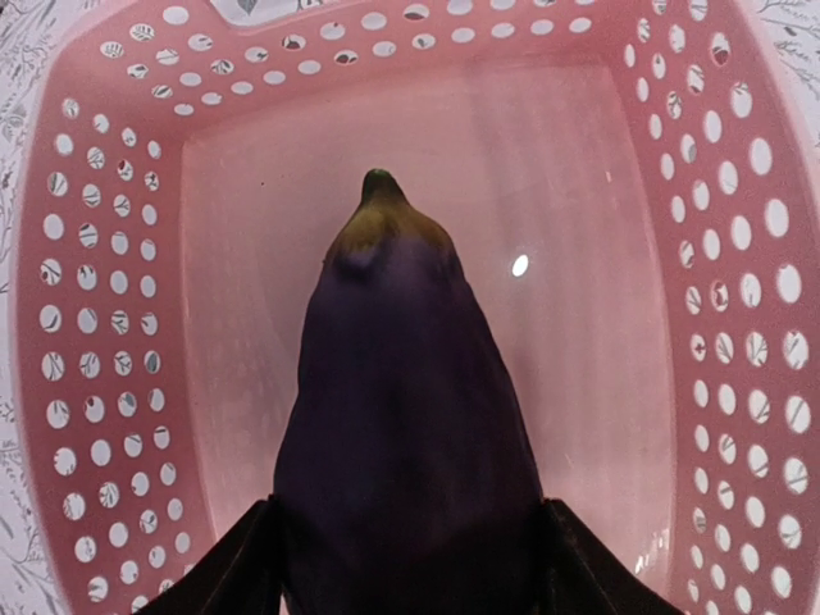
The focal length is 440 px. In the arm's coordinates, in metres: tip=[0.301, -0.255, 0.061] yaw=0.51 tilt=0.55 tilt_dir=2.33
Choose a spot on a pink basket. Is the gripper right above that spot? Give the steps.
Pink basket: pixel (613, 144)
Spot straight below the gripper: (407, 523)
Offset right in the picture: about 0.070 m
Offset up in the picture: about 0.115 m
Picture right, in the arm's axes = (cos(yaw), sin(yaw)) = (cos(0.51), sin(0.51)) = (0.873, 0.488)
Picture up, in the arm's axes = (-sin(yaw), cos(yaw)) = (-0.488, 0.873)
Move = offset right * picture right + offset up * picture up = 0.070 * (0.873, 0.488) + 0.115 * (-0.488, 0.873) = (0.005, 0.135) m
Goal = tip + move = (0.301, -0.255) + (0.005, 0.135) = (0.306, -0.120) m
Distance to move = sqrt(0.005^2 + 0.135^2) = 0.135 m
Lined up (within 0.02 m)? 0.135 >= 0.02, so no
